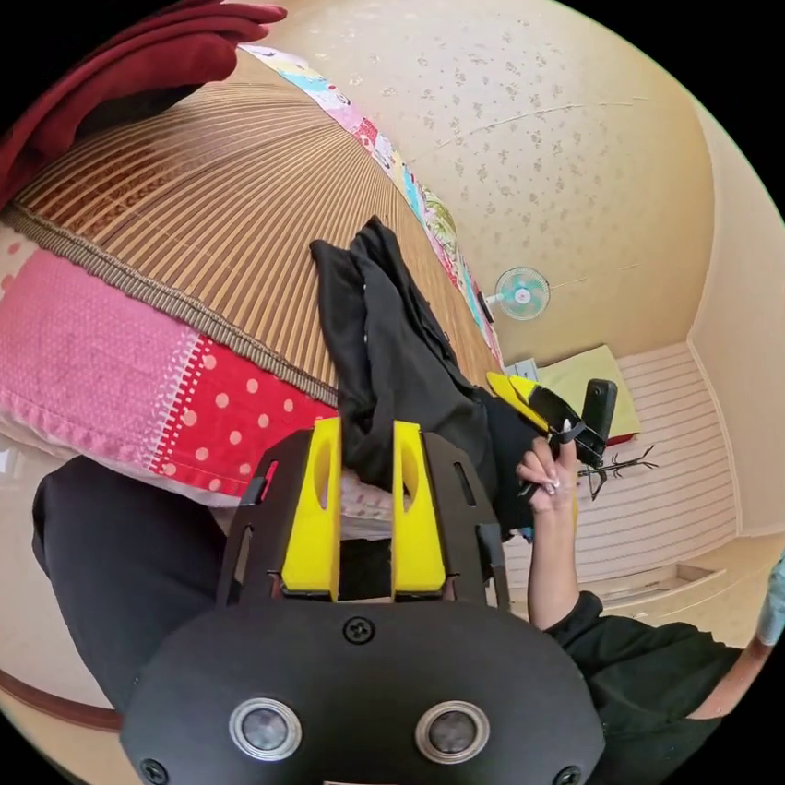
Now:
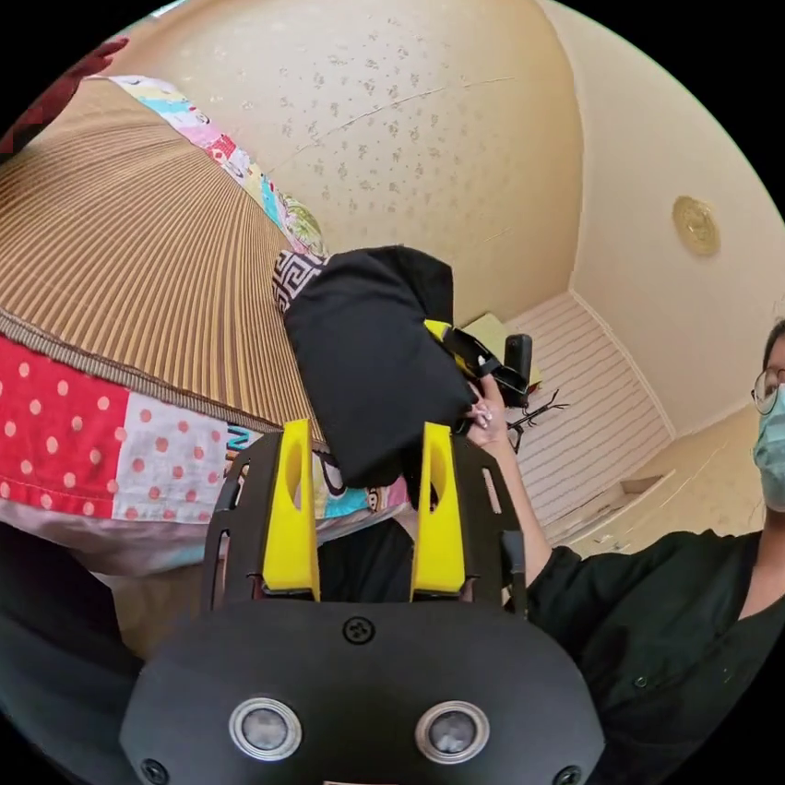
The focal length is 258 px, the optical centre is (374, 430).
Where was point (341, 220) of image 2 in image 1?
[477, 222]
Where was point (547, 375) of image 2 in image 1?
[646, 427]
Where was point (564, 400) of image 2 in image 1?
[655, 460]
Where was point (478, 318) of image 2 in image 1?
[592, 348]
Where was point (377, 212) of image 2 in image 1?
[513, 220]
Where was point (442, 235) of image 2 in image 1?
[573, 256]
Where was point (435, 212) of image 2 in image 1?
[571, 232]
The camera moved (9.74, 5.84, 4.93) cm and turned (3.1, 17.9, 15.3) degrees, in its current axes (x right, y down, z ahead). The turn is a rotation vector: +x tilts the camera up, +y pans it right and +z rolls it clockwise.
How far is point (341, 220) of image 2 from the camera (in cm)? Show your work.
Same point in image 1: (477, 222)
Lens distortion: too large to triangulate
Depth ≈ 154.3 cm
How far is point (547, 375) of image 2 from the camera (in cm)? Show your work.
Same point in image 1: (646, 427)
Lens distortion: too large to triangulate
Depth ≈ 277.7 cm
